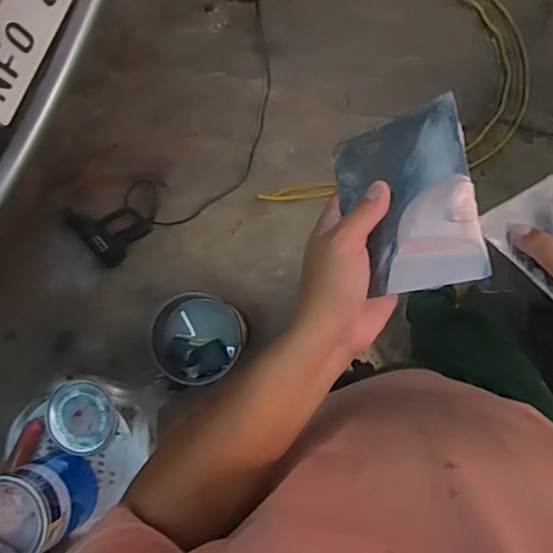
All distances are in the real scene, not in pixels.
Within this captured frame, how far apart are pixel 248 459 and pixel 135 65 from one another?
5.188 feet

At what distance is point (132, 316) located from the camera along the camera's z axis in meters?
1.603

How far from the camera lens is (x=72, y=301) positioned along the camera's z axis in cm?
166.9

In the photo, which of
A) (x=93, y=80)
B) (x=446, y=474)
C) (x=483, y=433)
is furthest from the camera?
(x=93, y=80)

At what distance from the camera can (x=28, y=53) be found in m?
0.931

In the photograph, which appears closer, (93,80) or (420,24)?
(420,24)

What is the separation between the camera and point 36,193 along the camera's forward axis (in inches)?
60.86

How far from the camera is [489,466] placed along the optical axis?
0.352 m

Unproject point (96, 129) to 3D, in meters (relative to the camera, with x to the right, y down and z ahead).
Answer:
(-0.575, -0.469, 1.646)

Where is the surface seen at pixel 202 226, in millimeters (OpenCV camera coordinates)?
(-229, -154, 1584)

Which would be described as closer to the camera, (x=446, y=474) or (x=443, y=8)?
(x=446, y=474)

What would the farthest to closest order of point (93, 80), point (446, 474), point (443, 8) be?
point (93, 80) → point (443, 8) → point (446, 474)

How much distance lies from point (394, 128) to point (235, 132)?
1.290 m

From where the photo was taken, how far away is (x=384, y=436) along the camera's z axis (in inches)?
16.12

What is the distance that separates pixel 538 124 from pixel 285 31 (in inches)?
31.85

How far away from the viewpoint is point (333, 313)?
366 mm

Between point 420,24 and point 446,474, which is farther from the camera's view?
point 420,24

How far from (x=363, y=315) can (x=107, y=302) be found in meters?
1.399

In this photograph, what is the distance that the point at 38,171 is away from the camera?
1574mm

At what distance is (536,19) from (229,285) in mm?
1206

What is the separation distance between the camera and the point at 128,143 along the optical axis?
5.409 feet

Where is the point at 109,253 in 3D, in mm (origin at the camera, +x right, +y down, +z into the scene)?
(-521, -72, 1607)

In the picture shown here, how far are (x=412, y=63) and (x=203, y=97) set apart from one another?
0.652 meters
